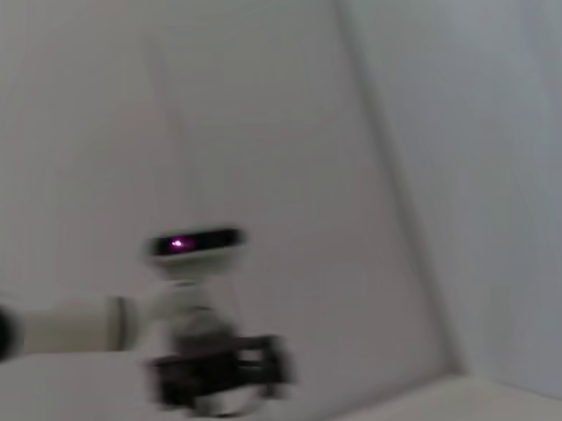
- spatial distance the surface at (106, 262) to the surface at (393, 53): 55.7 cm
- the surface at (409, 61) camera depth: 86.0 cm
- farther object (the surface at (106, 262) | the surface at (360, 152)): The surface at (360, 152)
